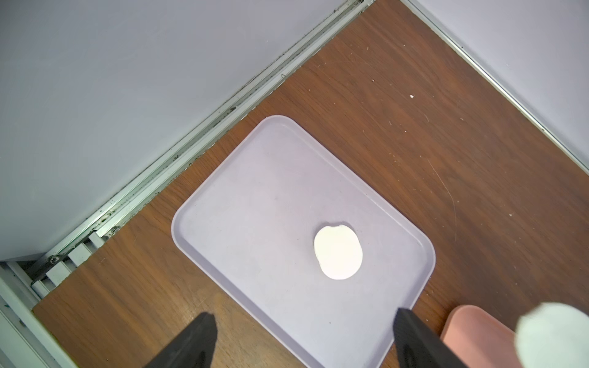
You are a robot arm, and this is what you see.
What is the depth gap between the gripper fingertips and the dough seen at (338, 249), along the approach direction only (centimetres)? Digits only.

16.2

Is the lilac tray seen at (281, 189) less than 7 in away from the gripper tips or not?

No.

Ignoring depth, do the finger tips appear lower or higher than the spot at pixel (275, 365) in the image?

Higher.

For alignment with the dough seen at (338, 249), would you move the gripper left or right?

right

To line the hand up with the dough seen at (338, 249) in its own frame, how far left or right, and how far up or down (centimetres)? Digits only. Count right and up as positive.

(6.1, -10.3)

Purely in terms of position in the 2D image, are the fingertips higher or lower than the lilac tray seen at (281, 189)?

Lower.

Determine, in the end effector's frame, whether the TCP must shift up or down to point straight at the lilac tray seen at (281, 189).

down

